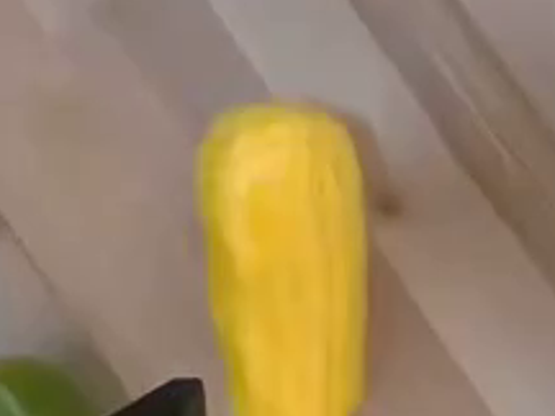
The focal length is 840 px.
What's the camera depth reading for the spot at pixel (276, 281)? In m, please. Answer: 0.20
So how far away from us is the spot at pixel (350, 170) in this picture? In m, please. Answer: 0.21
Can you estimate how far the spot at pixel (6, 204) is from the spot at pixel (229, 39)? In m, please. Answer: 0.08
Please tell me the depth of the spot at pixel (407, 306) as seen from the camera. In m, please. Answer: 0.23
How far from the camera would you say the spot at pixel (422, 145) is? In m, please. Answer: 0.23
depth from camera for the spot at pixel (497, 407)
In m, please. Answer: 0.23
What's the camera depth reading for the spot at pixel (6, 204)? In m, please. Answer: 0.26
